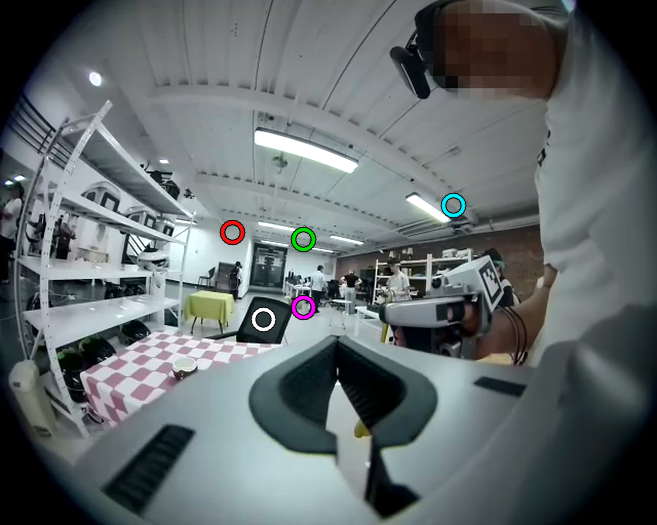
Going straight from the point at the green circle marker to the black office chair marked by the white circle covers 3.91 m.
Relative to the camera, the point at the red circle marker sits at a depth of 4.67 m.
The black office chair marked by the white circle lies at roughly 1.19 m from the camera.
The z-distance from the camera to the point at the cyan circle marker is 2.32 m.
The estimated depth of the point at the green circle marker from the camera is 4.89 m.
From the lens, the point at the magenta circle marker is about 4.94 m away.
